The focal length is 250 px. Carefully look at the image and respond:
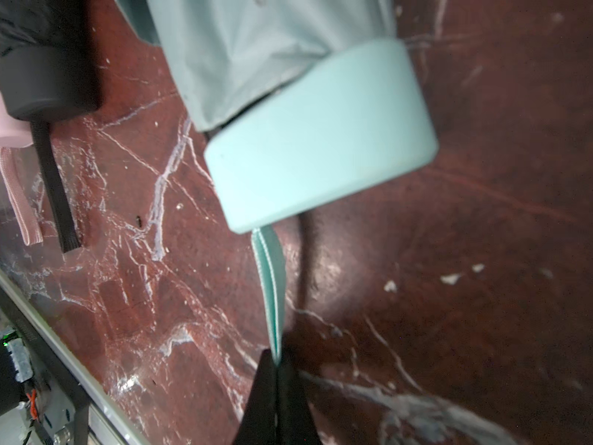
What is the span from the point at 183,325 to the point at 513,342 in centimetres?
12.6

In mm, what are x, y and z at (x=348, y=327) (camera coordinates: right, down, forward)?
(17, 32, 86)

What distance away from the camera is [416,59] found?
66 millimetres

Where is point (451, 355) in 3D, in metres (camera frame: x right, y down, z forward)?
(0.043, 0.034, 0.074)

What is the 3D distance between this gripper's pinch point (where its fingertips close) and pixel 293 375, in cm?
1.9

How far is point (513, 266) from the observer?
65 mm

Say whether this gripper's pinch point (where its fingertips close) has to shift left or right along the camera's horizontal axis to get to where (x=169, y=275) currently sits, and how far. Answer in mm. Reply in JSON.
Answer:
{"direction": "left", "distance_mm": 56}

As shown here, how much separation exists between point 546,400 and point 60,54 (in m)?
0.205

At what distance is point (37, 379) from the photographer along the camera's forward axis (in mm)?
200

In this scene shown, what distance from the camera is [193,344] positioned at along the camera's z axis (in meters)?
0.121

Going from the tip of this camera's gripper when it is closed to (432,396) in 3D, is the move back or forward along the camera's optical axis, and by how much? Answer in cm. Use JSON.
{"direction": "back", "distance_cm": 1.7}

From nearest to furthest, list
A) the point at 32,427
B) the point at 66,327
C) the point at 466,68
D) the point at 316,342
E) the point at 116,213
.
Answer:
the point at 466,68 → the point at 316,342 → the point at 116,213 → the point at 66,327 → the point at 32,427

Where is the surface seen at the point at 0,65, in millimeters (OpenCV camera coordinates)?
(-140, -69, 104)

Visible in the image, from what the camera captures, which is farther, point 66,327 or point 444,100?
point 66,327

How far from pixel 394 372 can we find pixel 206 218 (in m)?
0.086

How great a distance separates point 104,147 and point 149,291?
0.255ft

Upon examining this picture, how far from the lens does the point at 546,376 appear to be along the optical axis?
6.6 centimetres

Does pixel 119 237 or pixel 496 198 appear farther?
pixel 119 237

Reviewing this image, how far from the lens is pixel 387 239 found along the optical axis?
7.6 cm

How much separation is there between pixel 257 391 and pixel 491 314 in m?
0.065

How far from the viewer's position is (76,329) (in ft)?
0.585

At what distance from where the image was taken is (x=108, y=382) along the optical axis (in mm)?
169

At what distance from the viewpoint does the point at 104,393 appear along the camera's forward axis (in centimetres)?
17.4

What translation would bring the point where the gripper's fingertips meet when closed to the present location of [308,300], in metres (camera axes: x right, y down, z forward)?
(0.012, -0.024, -0.005)

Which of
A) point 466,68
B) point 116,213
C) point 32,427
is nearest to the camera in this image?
point 466,68

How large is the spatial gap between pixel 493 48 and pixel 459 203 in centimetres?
3.3
